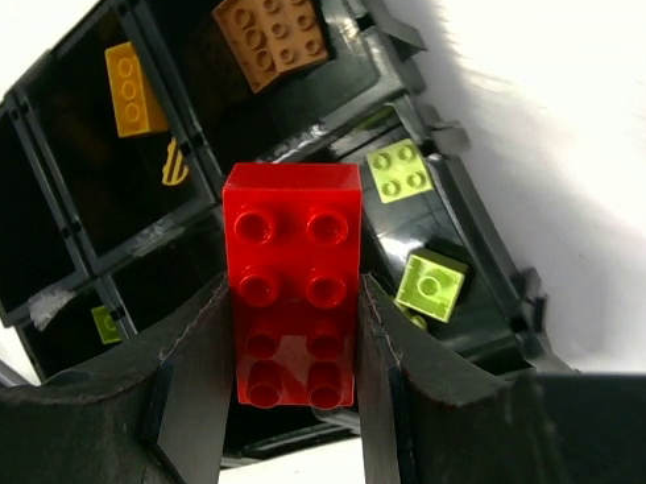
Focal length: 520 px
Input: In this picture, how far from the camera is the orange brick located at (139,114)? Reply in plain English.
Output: That's 36.9 centimetres.
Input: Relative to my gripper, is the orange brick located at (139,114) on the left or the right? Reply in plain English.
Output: The orange brick located at (139,114)? left.
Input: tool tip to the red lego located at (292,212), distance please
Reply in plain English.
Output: Around 3.2 centimetres, I'd say.
